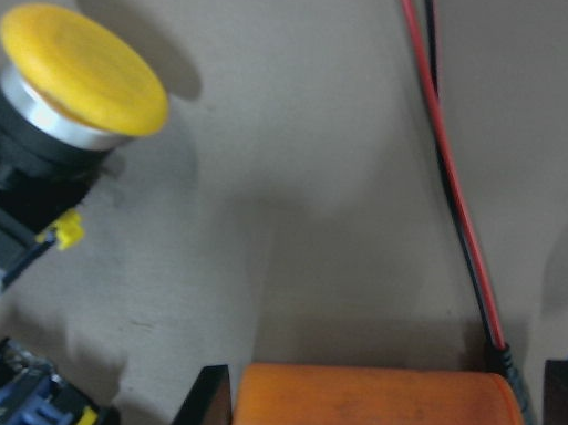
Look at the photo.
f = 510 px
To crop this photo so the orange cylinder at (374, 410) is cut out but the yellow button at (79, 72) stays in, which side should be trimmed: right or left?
Right

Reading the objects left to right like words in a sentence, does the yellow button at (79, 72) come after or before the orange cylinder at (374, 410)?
Before

